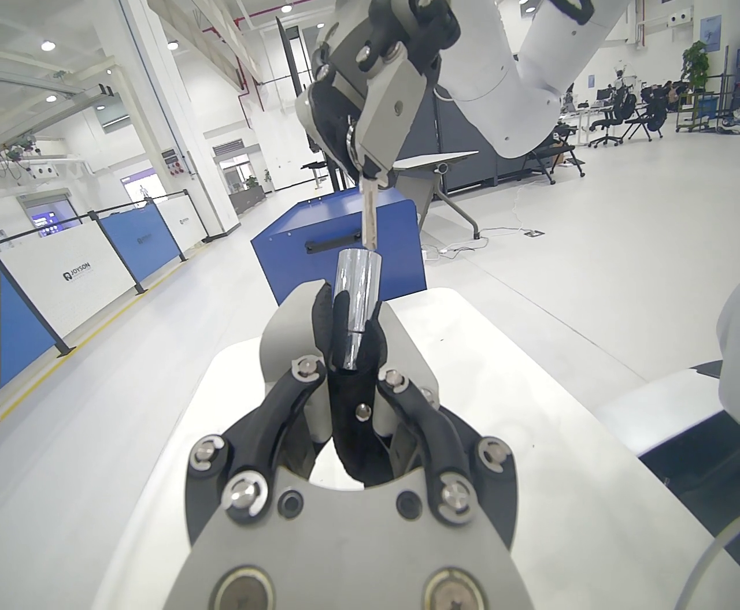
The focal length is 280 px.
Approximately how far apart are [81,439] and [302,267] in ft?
5.79

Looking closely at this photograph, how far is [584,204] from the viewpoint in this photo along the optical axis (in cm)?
260.1

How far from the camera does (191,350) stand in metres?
2.02

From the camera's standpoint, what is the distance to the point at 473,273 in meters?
2.00

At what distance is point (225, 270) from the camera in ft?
12.02

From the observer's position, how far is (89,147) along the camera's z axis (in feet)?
15.59

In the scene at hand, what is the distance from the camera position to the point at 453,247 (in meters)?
2.50

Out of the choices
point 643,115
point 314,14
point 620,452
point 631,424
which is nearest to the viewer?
point 620,452

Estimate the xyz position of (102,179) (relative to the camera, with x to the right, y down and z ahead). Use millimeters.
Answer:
(-4764, -2475, 4908)

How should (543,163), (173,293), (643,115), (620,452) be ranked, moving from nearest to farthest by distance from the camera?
(620,452), (173,293), (543,163), (643,115)

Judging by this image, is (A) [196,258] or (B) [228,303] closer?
(B) [228,303]

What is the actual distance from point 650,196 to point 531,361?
3431 millimetres

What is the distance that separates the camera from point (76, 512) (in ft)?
3.38

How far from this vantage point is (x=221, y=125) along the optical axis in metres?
6.16

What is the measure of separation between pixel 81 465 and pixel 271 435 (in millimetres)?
1930

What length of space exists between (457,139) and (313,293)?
4.48 m

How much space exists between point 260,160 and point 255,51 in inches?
88.26

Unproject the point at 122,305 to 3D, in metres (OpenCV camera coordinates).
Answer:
(-3.055, -0.057, 3.532)

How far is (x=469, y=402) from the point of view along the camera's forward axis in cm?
37.7

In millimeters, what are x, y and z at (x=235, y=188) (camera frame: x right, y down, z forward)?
(-2910, -2989, 6702)

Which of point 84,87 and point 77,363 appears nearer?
point 77,363

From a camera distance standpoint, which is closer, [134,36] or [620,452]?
[620,452]

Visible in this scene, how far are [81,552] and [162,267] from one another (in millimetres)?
4987
